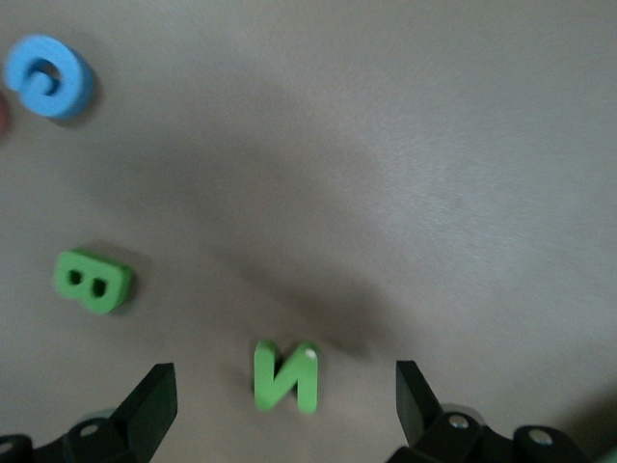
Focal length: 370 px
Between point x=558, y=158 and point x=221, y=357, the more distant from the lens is point x=221, y=357.
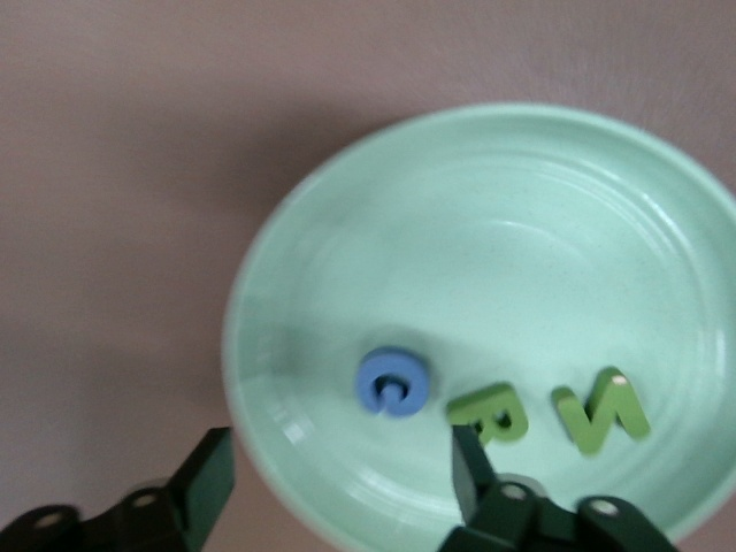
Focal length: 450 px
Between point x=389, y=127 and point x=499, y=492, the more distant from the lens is point x=389, y=127.
